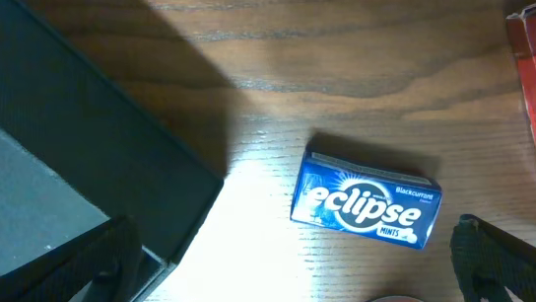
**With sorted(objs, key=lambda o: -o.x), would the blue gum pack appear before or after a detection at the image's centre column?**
before

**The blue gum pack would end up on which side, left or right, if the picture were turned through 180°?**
left

